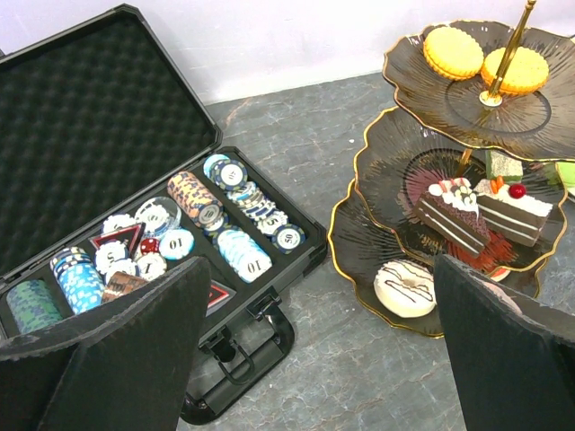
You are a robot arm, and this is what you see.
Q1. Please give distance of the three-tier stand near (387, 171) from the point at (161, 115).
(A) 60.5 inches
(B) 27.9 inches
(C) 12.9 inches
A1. (C)

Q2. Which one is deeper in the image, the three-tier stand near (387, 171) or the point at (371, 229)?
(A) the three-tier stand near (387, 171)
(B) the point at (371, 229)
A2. (B)

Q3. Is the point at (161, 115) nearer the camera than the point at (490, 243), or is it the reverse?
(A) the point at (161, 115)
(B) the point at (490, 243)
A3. (B)

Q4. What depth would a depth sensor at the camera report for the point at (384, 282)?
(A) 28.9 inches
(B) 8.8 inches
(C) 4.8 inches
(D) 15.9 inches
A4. (D)

